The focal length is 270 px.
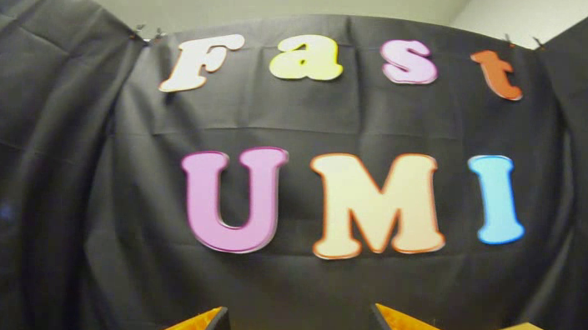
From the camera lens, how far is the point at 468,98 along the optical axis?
2.197 ft

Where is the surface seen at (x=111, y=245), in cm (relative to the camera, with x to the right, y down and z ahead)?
(-62.0, 28.3, 70.7)

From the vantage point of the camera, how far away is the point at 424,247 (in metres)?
0.60

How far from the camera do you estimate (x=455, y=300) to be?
1.792 feet

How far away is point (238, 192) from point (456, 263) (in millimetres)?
645

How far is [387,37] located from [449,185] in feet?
1.89

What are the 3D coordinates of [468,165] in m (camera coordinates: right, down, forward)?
(0.479, -0.013, 0.626)

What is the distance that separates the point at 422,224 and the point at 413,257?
0.10 metres

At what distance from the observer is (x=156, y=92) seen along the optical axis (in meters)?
0.86

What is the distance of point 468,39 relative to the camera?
0.70 m

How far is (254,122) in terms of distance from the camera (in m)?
0.77

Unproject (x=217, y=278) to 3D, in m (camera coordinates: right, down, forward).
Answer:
(-0.223, 0.362, 0.673)

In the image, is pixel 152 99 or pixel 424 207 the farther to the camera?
pixel 152 99

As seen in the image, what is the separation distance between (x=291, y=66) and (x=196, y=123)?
1.193 ft

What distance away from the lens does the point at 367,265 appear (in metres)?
0.61

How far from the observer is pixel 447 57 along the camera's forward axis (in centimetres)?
71.0

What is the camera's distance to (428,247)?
601 mm

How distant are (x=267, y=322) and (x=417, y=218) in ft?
1.72

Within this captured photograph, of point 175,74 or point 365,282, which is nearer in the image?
point 365,282

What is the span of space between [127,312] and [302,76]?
42.13 inches

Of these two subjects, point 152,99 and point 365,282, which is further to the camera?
point 152,99
